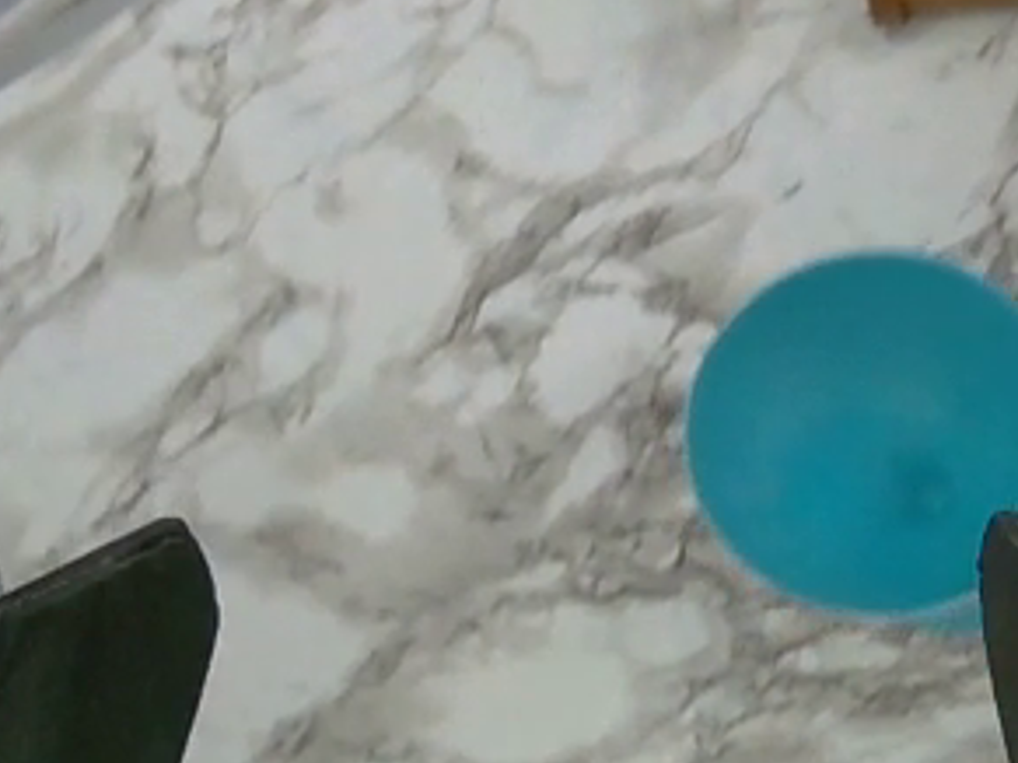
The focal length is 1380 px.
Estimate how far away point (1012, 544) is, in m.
0.138
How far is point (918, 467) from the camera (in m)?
0.369
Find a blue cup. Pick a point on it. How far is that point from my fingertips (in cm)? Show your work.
Where the fingertips would meet: at (593, 546), depth ≈ 14.9 cm
Blue cup: at (883, 407), depth ≈ 35.3 cm
Forward = object depth − fingertip depth = 35.3 − 14.9 = 20.4 cm
Right of the fingertips ≈ 6.5 cm
Down from the fingertips ≈ -1.0 cm
Straight-line distance = √(forward² + right² + down²) = √(20.4² + 6.5² + (-1.0)²) = 21.4 cm
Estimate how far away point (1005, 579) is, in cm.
14.1
